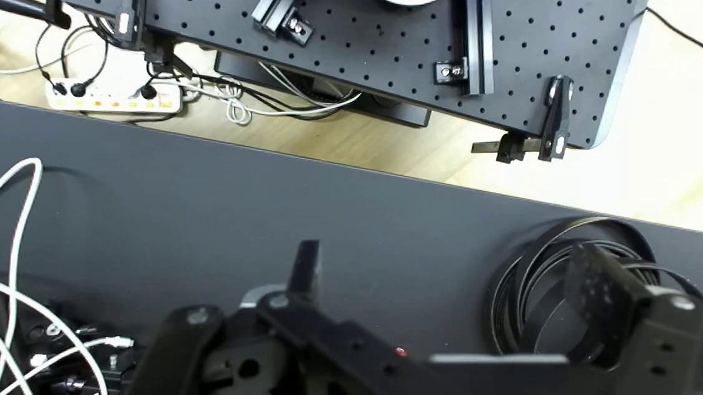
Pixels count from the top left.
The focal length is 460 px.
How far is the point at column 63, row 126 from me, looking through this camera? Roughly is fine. about 0.52m
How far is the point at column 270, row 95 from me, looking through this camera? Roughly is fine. about 1.29m
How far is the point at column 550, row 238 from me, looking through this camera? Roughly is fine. about 0.57m
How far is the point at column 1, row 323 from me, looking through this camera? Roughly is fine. about 0.46m
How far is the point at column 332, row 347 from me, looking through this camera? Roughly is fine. about 0.09m
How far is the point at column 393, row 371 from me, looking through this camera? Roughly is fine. about 0.08m
